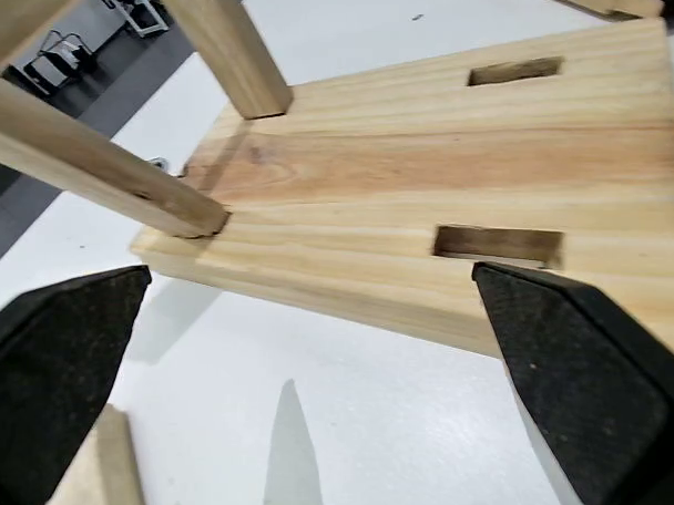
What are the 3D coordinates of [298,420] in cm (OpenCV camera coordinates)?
(-1.5, 6.8, 13.2)

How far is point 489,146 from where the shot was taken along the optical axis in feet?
0.473

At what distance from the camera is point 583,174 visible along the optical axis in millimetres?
120

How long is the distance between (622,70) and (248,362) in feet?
0.672

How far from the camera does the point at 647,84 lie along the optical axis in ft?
0.429

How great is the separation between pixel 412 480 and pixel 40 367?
0.106m

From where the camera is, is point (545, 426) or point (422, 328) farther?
point (422, 328)

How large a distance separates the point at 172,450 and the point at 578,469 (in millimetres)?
156

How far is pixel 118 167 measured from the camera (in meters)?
0.143

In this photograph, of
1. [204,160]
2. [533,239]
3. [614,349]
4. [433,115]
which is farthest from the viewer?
[204,160]

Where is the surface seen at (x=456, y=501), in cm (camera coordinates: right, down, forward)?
(3.6, 7.6, 9.9)

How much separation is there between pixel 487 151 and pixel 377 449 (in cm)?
12.5

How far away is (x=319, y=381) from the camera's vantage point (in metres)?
0.138

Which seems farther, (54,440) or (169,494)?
(169,494)

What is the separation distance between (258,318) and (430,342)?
89mm

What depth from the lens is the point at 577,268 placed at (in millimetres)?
105

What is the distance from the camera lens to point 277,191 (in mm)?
184

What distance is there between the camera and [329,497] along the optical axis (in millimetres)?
112

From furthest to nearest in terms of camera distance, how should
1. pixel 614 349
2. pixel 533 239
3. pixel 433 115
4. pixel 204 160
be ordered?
pixel 204 160
pixel 433 115
pixel 533 239
pixel 614 349

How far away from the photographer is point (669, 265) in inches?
3.81

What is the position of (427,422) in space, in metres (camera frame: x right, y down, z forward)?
(0.031, 0.059, 0.114)

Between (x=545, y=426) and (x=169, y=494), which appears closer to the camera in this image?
(x=545, y=426)

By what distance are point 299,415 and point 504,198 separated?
0.382 feet
